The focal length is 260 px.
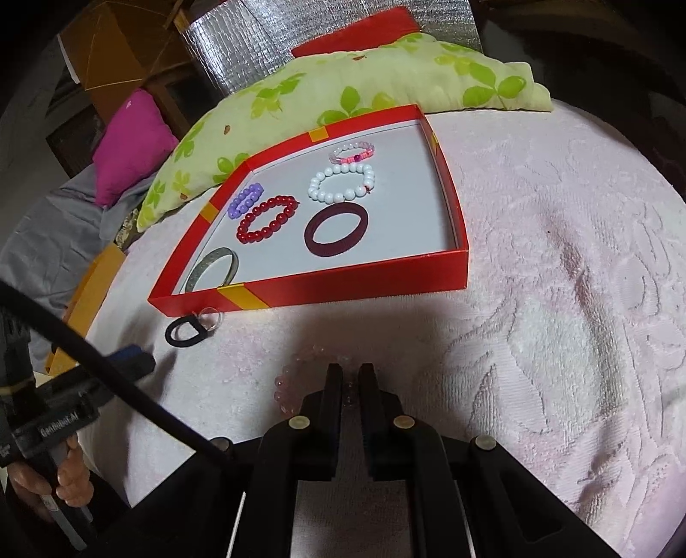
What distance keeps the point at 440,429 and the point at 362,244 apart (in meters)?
0.12

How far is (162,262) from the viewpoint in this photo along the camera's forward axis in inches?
12.57

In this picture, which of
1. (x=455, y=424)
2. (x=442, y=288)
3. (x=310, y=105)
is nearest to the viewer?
(x=455, y=424)

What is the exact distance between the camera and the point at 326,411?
0.09m

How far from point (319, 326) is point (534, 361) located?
0.387ft

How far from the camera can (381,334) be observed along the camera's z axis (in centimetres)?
13.6

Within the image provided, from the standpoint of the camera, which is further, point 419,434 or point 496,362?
point 496,362

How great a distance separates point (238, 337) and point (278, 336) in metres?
0.04

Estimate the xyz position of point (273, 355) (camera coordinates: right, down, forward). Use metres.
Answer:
(-0.044, 0.032, 0.153)

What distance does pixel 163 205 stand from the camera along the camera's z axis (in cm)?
45.4

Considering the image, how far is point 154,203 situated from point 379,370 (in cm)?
62.6

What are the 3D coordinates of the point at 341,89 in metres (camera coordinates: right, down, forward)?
(-0.009, -0.311, 0.292)

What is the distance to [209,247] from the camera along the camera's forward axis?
0.856ft

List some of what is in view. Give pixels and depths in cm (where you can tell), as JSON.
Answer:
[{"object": "pale pink bead bracelet", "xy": [285, 386]}, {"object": "green floral pillow", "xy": [343, 86], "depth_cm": 28.9}]

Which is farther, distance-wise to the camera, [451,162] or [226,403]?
[451,162]

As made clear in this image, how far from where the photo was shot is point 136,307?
27.9 cm

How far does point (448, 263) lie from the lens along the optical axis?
119 mm

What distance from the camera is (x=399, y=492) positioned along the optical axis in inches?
3.56
